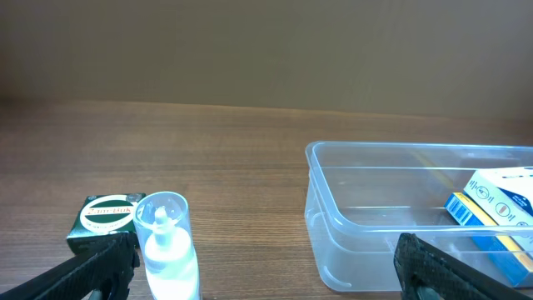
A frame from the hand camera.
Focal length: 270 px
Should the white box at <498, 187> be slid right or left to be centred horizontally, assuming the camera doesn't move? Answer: left
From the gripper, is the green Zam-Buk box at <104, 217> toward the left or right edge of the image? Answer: left
